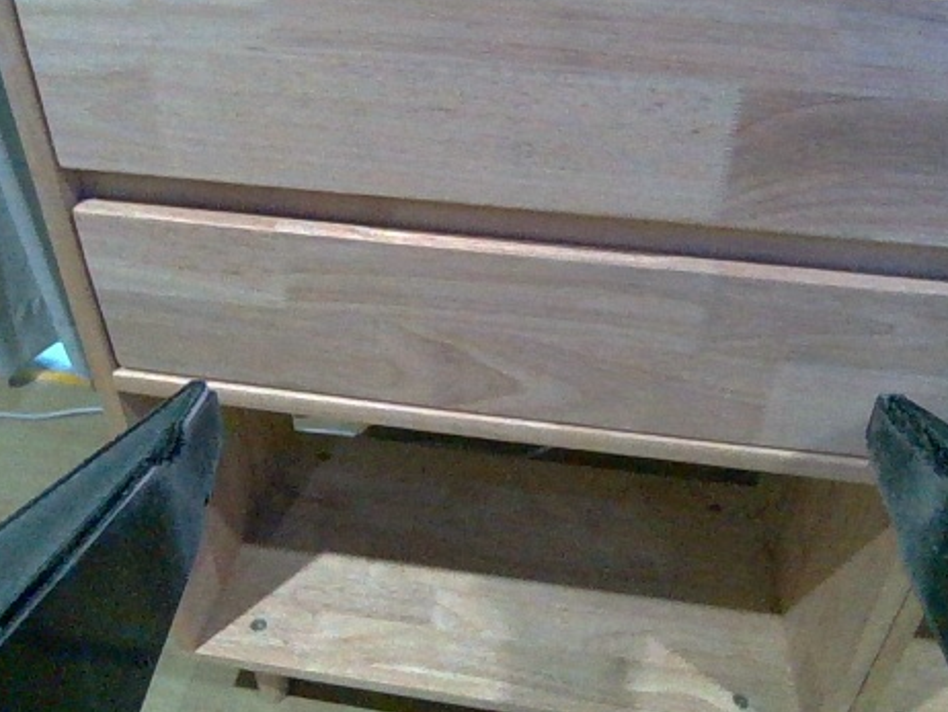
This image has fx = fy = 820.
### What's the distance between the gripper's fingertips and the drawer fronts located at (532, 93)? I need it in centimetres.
approximately 32.8 centimeters

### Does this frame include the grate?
no

